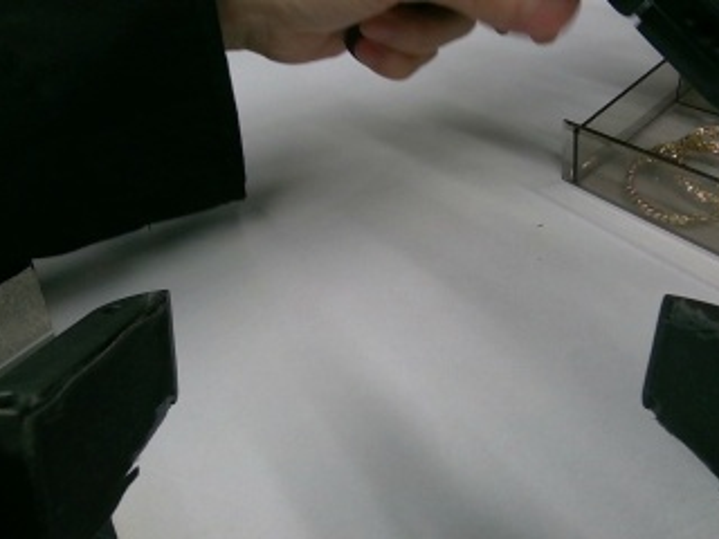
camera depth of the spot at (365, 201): 23.5 centimetres
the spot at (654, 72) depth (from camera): 20.3 centimetres
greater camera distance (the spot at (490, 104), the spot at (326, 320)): the spot at (490, 104)
